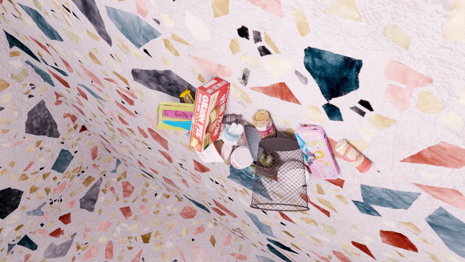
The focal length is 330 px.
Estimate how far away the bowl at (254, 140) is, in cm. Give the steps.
Opposite edges: (248, 124), (257, 161)
Physical size ≈ 13.3 cm
Size in pixels = sqrt((257 - 248)^2 + (161 - 124)^2) = 38 px
Distance = focal length * physical size / size in pixels = 330 * 13.3 / 38 = 115.5 cm
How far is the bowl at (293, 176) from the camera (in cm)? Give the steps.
Opposite edges: (277, 176), (309, 176)
Physical size ≈ 11.6 cm
Size in pixels = 309 - 277 = 32 px
Distance = focal length * physical size / size in pixels = 330 * 11.6 / 32 = 119.6 cm
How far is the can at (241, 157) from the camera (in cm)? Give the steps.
Opposite edges: (230, 159), (253, 160)
Physical size ≈ 8.9 cm
Size in pixels = sqrt((253 - 230)^2 + (160 - 159)^2) = 23 px
Distance = focal length * physical size / size in pixels = 330 * 8.9 / 23 = 127.7 cm
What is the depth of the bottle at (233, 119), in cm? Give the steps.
Opposite edges: (222, 120), (242, 116)
Physical size ≈ 7.4 cm
Size in pixels = sqrt((242 - 222)^2 + (120 - 116)^2) = 20 px
Distance = focal length * physical size / size in pixels = 330 * 7.4 / 20 = 122.1 cm
